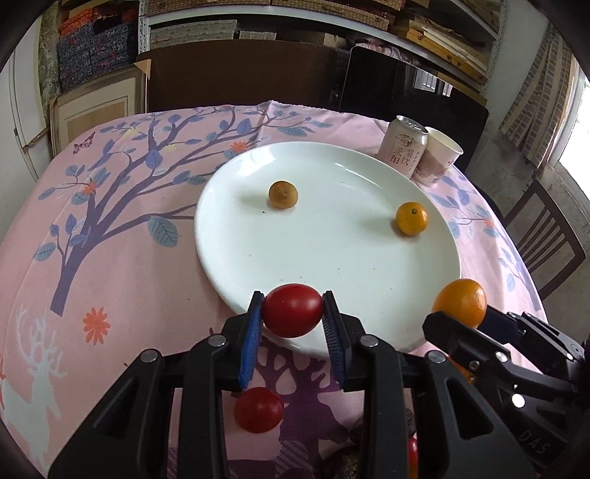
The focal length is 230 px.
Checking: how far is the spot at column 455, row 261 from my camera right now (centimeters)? Its depth is about 18.1 centimeters.
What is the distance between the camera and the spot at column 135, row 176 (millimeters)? Roughly 233 millimeters.
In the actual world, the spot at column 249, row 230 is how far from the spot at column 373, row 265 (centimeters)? They're about 11.8 centimeters apart.
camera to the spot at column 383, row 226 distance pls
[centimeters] Roughly 23.5 centimeters.
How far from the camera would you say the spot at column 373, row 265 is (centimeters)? About 20.1 centimeters.
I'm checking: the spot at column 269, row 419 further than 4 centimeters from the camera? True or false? true
